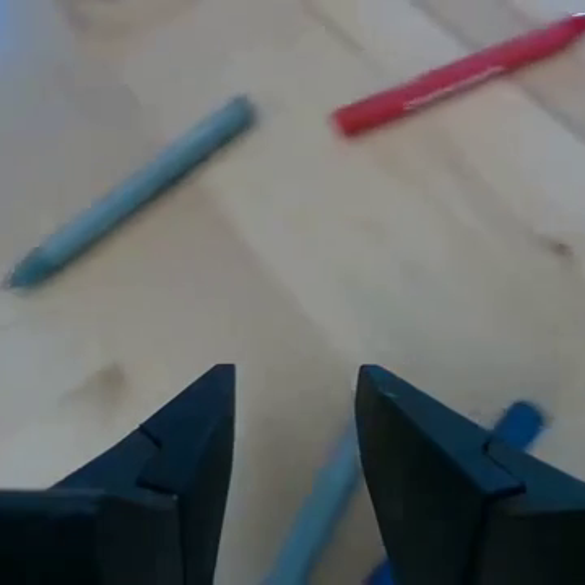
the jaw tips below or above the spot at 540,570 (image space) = Above
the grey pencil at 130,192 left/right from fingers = Left: 0.045 metres
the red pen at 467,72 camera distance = 0.157 metres
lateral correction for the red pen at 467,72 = Right
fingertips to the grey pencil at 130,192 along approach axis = 0.057 metres
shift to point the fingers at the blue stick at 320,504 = Right: 0.006 metres, then down: 0.030 metres
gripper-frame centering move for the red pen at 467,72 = Right: 0.054 metres, then up: 0.065 metres
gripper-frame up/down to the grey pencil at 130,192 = Up: 0.032 metres
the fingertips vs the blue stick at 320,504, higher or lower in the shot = Higher
